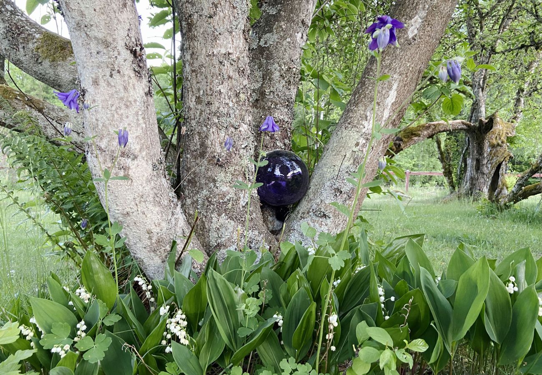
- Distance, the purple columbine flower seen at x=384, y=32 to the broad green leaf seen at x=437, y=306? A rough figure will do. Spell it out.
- four hundred thirty-five millimetres
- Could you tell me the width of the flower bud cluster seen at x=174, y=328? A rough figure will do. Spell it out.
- thirty-one millimetres
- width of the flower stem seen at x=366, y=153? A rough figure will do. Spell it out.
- four millimetres
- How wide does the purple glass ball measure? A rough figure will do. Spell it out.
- one hundred thirty-seven millimetres
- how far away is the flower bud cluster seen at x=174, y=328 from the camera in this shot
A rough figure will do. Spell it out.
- six hundred ninety-nine millimetres
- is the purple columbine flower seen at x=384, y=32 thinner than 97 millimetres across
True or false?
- true
